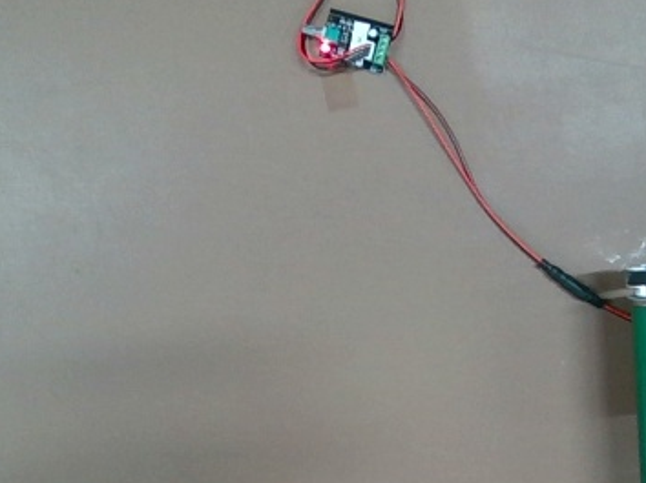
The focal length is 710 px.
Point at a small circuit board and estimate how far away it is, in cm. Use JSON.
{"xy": [347, 31], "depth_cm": 51.6}
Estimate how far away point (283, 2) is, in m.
0.52
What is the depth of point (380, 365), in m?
0.57
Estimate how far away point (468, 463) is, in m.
0.58
